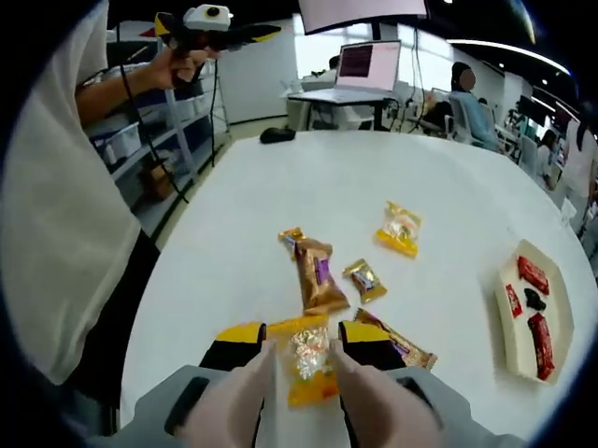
the point at [260, 366] distance from lens: 62 millimetres
the point at [438, 277] distance from lens: 172 millimetres
the point at [328, 215] distance from lens: 256 millimetres
the point at [195, 256] distance from lens: 221 millimetres
